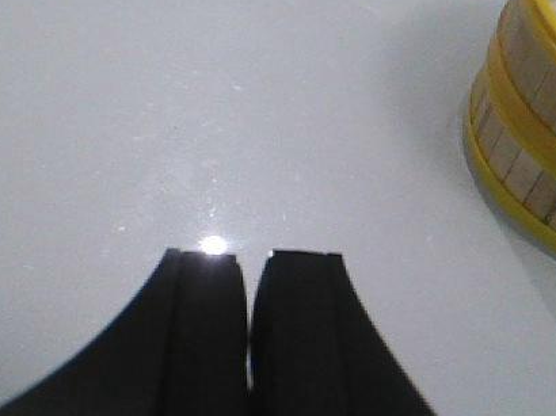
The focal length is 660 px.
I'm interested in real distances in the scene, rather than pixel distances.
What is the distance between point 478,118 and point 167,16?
0.255m

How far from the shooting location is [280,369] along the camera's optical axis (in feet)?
0.278

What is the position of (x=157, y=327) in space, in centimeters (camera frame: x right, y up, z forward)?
(-1.6, -1.6, 8.9)

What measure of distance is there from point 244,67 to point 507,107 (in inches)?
7.71

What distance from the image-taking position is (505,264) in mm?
410

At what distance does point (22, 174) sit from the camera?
42.8cm

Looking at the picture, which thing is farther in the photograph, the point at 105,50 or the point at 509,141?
the point at 105,50

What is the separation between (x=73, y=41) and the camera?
503mm

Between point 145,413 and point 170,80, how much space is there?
0.432 meters

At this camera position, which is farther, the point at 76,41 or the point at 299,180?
the point at 76,41

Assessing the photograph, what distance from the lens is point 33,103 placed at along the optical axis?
46.4 cm

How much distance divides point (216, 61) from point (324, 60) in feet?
0.274

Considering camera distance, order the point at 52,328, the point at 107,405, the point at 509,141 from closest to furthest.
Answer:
the point at 107,405
the point at 52,328
the point at 509,141

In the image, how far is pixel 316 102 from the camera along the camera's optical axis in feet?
1.575

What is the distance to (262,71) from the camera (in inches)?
19.50

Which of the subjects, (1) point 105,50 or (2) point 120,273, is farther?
(1) point 105,50

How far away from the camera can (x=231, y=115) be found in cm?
46.8

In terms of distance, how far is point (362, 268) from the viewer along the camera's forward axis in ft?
1.322

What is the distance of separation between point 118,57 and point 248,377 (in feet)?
1.457

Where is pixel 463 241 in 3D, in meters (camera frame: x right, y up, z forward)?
(0.113, -0.020, 0.418)

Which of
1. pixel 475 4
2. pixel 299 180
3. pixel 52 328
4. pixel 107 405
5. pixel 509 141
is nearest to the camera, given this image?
pixel 107 405

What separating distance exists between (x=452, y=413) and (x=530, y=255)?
0.114m

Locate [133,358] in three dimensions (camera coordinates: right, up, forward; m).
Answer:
(-0.018, -0.018, 0.082)
